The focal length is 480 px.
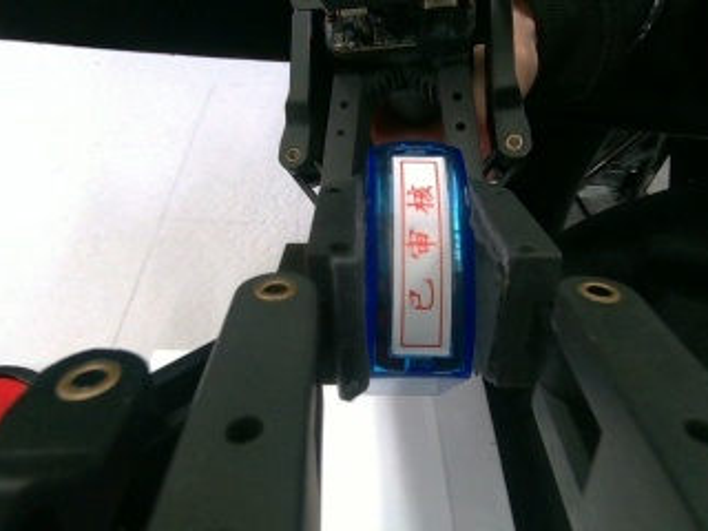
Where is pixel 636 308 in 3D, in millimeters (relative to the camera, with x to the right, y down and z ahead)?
(44, 7, 72)

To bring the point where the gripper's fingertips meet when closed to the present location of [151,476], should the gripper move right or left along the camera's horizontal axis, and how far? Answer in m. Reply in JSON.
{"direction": "left", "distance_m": 0.036}

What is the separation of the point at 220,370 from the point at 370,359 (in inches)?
1.34

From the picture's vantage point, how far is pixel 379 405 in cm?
24.8

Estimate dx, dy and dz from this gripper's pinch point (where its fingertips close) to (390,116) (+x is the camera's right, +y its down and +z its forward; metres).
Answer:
(0.004, -0.052, 0.073)

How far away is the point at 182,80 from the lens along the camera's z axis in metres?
0.457

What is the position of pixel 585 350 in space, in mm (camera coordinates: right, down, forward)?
(32, 12, 66)

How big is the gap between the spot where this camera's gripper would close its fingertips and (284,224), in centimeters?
23.7

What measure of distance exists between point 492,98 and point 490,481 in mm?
175

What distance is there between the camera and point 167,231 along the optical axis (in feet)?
1.060

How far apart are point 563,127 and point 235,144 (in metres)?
0.261

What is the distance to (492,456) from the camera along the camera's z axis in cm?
23.3

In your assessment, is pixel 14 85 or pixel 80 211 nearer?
pixel 80 211

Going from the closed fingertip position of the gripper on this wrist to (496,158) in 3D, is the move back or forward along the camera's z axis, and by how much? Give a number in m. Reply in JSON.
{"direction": "forward", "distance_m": 0.040}

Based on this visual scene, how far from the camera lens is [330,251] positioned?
0.081 m

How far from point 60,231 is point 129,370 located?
0.301m

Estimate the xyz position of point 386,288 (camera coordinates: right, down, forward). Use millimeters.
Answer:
(6, 4, 84)

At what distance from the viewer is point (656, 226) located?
1.161ft

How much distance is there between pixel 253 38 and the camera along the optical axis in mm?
568

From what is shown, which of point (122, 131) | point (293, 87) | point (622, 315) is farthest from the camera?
point (122, 131)

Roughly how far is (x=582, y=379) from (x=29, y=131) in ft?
1.462

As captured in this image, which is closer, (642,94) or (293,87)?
(293,87)

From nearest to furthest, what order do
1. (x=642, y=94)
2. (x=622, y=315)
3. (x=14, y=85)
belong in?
(x=622, y=315), (x=642, y=94), (x=14, y=85)

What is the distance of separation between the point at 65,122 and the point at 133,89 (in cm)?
7.0

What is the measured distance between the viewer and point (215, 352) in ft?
0.212

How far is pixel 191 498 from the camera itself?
0.149 feet

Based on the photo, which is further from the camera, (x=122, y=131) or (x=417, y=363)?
(x=122, y=131)
